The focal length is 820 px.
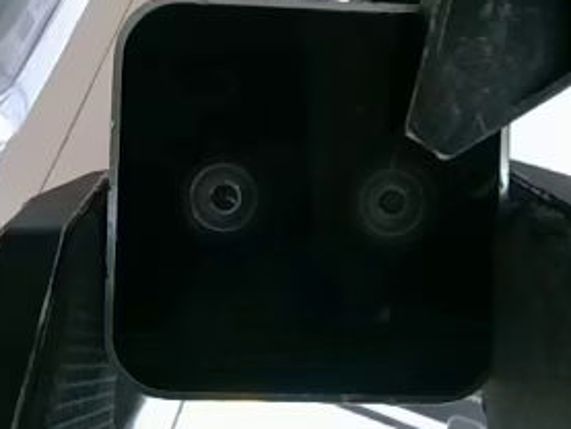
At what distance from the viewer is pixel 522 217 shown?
0.276 ft

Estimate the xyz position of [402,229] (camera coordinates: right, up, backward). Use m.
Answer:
(0.013, -0.001, -0.091)

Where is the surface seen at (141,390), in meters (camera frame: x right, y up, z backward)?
(-0.016, -0.019, -0.092)

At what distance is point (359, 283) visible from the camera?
9.2 cm

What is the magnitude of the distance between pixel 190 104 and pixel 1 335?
0.034 metres

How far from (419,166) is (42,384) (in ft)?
0.151

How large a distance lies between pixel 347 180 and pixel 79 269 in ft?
0.099

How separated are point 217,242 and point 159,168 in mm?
10

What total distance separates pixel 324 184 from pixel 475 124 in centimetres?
1.7

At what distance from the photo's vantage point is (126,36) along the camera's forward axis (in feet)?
0.294

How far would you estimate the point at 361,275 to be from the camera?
92 millimetres

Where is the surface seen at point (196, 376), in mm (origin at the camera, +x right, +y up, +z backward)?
(-10, -18, -92)

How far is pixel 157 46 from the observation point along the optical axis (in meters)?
0.089

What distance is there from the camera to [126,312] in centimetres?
9.0

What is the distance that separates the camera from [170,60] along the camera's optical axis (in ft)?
0.293

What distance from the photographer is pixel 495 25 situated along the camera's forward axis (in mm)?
80

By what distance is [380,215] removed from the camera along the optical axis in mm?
91
